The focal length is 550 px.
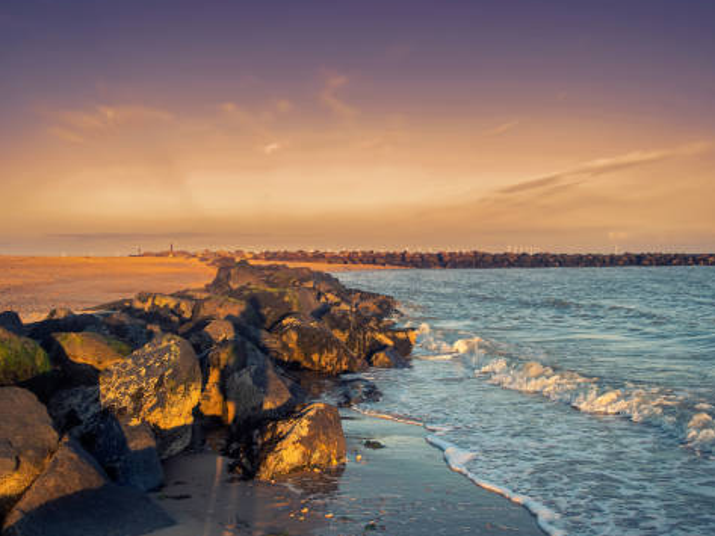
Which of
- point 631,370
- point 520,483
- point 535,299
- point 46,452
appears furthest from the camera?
point 535,299

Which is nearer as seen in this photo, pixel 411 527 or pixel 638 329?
pixel 411 527

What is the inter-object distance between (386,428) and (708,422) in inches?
195

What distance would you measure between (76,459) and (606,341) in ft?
56.1

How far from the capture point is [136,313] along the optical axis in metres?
15.6

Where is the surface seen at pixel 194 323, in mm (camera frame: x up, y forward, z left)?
(-1324, 12946, 3845)

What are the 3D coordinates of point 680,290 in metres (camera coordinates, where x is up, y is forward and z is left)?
(-1.85, 43.84, -26.17)

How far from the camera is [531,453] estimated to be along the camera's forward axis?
7.28 metres

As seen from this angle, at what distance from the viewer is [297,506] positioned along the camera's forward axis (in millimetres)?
5311

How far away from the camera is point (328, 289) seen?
31.0 m

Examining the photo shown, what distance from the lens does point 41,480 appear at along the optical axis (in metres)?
4.42

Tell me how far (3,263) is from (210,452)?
58821 mm

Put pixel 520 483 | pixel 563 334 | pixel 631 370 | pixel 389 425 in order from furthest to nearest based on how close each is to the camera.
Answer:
pixel 563 334
pixel 631 370
pixel 389 425
pixel 520 483

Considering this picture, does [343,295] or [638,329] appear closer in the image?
[638,329]

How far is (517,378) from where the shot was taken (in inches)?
470

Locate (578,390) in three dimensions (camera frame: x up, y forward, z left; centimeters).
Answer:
(-241, 1068, -433)

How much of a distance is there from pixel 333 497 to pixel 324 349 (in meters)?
6.90

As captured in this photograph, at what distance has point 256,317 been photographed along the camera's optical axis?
1463cm

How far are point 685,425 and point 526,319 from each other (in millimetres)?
16293

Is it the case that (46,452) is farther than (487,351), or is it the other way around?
(487,351)

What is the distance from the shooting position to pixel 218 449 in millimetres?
7065

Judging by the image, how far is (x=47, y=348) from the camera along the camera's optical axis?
7.88m

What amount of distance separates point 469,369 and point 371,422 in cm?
560
